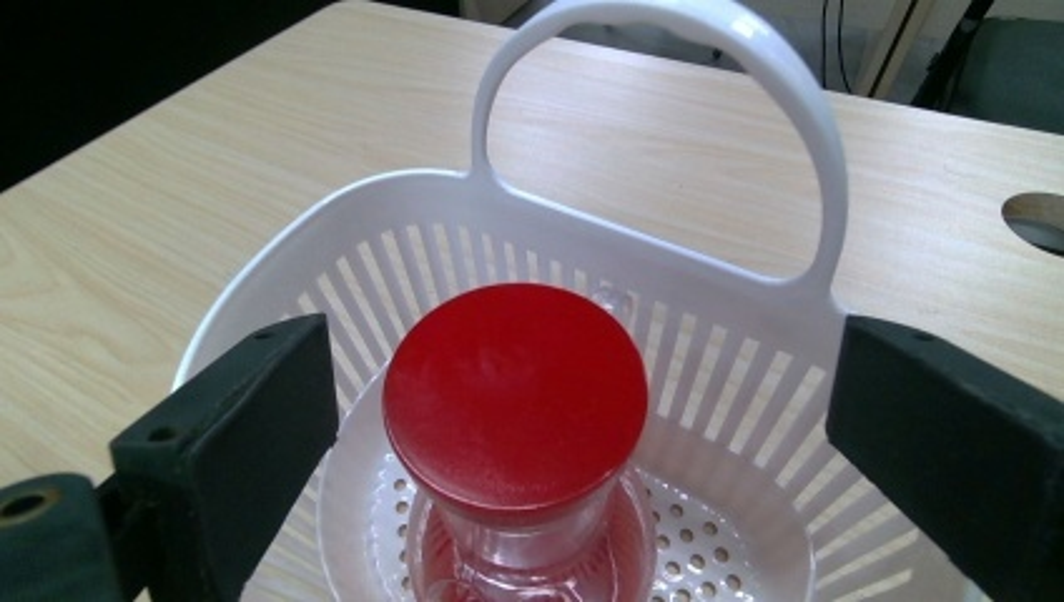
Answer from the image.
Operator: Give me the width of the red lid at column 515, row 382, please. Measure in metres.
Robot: 0.041 metres.
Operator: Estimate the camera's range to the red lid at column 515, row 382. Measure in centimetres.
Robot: 8.7 centimetres.
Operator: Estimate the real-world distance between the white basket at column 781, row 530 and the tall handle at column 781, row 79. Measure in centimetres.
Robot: 13.4 centimetres.
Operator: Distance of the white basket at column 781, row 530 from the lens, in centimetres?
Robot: 16.5 centimetres.
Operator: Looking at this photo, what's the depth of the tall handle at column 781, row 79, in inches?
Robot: 3.6 inches.
